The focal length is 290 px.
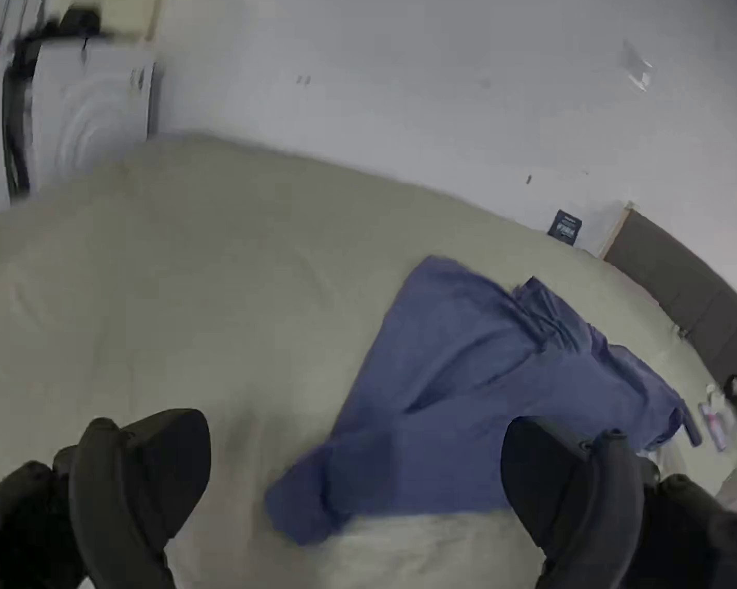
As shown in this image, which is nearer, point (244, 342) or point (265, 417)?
point (265, 417)

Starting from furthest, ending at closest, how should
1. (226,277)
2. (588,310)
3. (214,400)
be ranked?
(588,310) > (226,277) > (214,400)

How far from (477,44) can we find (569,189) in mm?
744

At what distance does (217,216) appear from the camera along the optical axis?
0.43 m

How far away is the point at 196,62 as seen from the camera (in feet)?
2.50

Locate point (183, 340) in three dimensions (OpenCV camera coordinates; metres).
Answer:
(-0.177, 0.046, 0.244)

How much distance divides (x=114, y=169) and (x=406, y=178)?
0.97 meters

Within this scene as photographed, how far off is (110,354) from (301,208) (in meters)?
0.43

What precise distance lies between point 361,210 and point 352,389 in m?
0.45

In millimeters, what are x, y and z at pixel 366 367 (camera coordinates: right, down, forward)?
(-1, 74, 291)

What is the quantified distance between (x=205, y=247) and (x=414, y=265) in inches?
12.96

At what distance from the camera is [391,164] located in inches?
41.30

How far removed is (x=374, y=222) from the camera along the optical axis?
1.958 feet

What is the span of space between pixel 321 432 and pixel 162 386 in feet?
0.47

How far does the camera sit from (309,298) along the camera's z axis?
345 mm

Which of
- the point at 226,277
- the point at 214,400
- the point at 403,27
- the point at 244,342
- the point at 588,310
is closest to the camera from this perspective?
the point at 214,400

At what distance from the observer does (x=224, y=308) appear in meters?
0.29

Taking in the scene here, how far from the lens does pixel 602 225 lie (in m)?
1.17

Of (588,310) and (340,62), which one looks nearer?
(588,310)

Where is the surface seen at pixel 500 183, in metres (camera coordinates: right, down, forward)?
(0.548, -0.453, 1.085)

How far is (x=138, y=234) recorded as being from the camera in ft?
1.09

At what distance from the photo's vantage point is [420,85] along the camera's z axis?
86.5cm

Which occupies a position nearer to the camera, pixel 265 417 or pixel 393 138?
pixel 265 417
